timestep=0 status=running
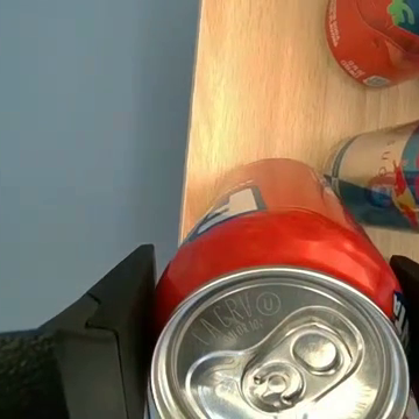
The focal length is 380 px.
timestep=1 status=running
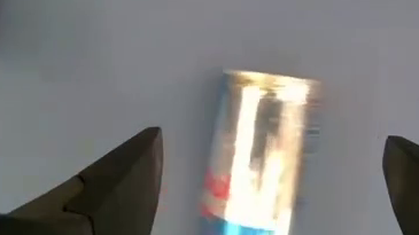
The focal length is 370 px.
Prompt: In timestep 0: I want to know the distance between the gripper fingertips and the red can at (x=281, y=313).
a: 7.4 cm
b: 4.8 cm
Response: b

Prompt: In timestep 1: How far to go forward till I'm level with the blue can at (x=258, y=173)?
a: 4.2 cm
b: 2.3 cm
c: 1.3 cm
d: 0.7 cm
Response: a

